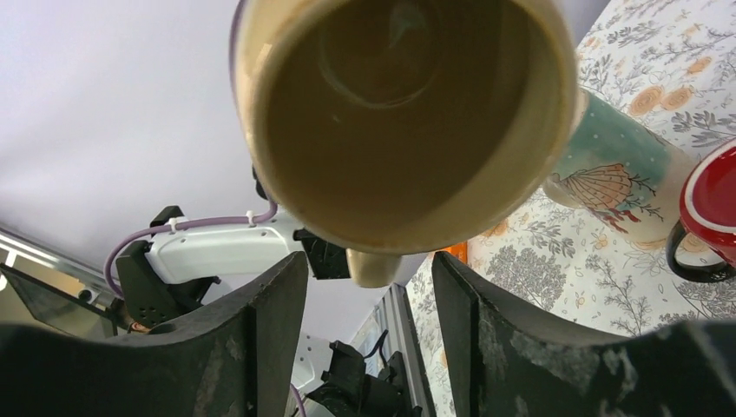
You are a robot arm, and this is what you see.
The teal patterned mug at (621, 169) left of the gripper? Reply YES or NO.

NO

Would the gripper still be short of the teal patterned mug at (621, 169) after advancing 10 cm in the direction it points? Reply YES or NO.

YES

